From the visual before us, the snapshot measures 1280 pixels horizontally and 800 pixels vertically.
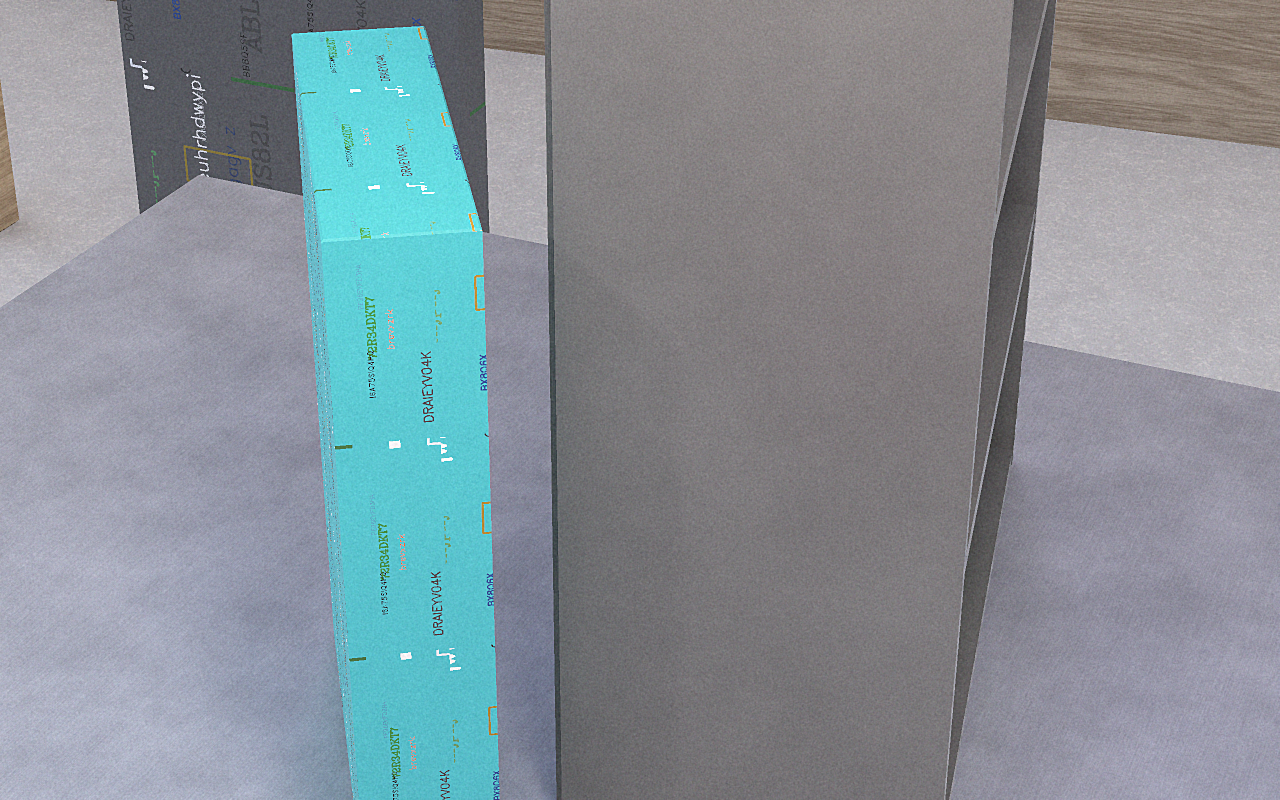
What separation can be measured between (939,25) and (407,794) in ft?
1.173

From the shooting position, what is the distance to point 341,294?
0.805m

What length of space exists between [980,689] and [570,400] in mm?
291

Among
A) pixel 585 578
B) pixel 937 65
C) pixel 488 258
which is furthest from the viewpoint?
pixel 488 258

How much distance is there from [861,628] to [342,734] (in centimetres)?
26.2

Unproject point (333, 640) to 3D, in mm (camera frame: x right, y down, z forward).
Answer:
(-142, 112, 1102)

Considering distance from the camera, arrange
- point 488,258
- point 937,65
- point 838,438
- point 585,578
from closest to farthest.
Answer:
1. point 937,65
2. point 838,438
3. point 585,578
4. point 488,258

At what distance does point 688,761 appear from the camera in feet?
3.126

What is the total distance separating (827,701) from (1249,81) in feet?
9.968

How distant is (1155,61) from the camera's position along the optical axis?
379.4cm

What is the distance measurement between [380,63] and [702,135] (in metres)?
0.173

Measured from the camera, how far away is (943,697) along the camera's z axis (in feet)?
2.985

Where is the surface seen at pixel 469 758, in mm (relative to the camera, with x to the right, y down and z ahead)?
(-65, 137, 909)

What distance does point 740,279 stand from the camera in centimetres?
84.3

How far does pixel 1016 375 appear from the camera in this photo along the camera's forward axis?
3.995 ft

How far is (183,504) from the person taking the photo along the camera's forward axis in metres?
1.206

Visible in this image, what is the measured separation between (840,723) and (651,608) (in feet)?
0.285

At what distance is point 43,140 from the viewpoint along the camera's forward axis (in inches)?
149.57

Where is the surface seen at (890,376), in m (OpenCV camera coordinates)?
(0.089, -0.008, 0.848)

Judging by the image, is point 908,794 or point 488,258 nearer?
point 908,794

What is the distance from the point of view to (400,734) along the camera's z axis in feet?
2.947

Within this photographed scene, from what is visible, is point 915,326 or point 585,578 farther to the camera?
point 585,578
